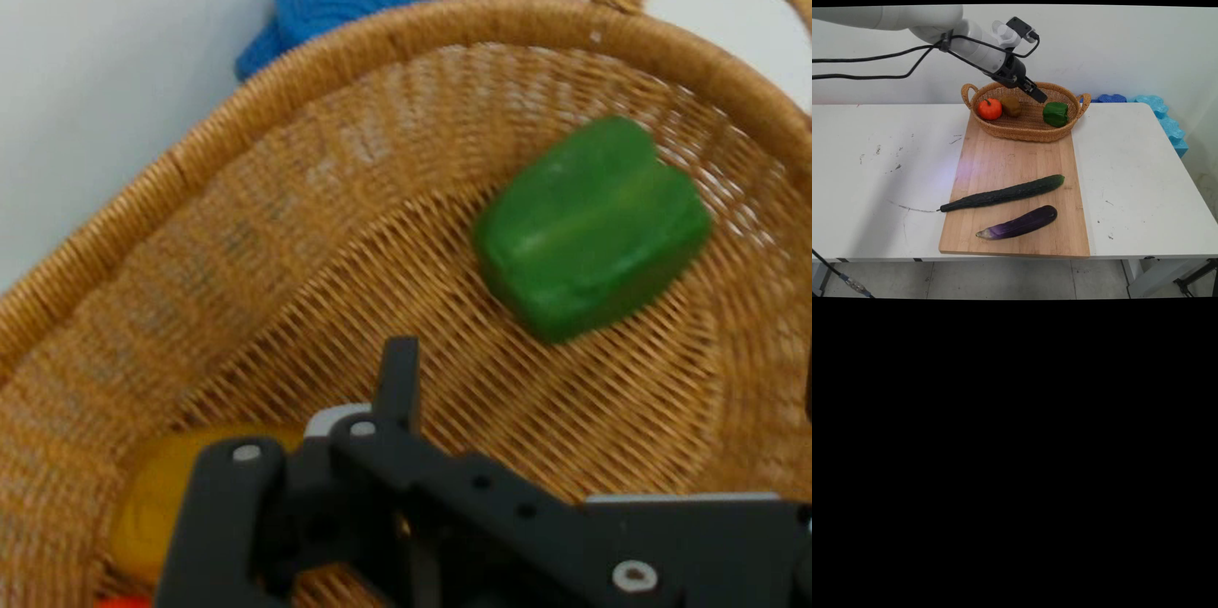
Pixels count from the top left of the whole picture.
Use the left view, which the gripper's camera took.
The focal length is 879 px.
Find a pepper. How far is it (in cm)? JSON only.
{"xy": [590, 226], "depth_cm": 29.9}
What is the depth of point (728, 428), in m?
0.335
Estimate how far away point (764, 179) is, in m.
0.336
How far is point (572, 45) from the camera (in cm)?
35.1
